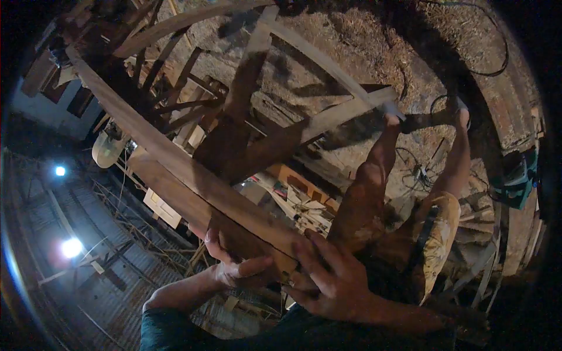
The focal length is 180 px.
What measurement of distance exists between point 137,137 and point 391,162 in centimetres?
79.2

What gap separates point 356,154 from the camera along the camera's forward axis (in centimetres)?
139.2

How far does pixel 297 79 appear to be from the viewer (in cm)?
100.9

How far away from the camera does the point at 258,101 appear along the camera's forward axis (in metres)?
1.54

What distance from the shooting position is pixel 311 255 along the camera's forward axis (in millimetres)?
216

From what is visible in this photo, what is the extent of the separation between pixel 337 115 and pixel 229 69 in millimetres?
1269

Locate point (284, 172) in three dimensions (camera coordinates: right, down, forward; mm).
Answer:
(75, -53, 1642)

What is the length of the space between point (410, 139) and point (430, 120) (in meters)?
0.21

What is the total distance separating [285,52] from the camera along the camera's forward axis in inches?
34.08

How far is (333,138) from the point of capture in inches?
51.06

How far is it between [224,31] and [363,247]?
146.8cm

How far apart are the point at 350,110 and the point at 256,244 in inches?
19.64

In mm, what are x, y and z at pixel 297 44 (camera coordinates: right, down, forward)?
(72, -454, 482)

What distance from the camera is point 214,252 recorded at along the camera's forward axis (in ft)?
0.66

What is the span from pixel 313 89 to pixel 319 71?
0.16 m

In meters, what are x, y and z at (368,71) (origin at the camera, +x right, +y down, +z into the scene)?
(0.430, -0.502, 0.651)

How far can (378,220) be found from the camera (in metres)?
0.44

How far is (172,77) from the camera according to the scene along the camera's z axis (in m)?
2.24
